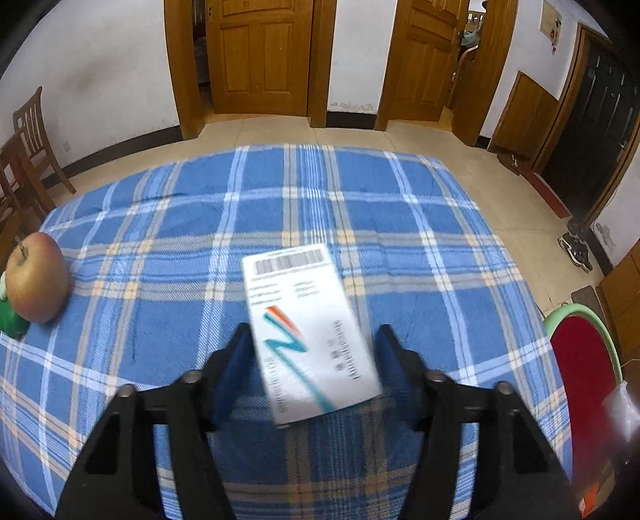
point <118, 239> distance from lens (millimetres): 157
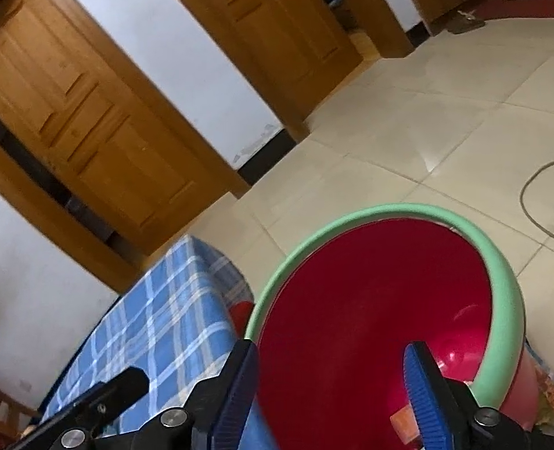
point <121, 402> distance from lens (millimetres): 160
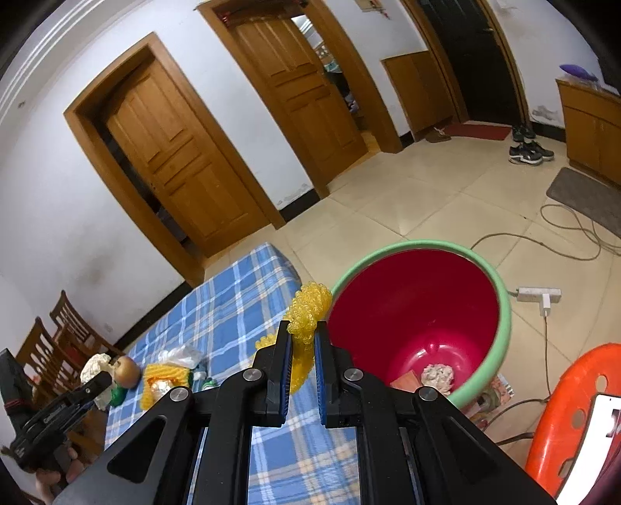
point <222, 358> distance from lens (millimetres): 315
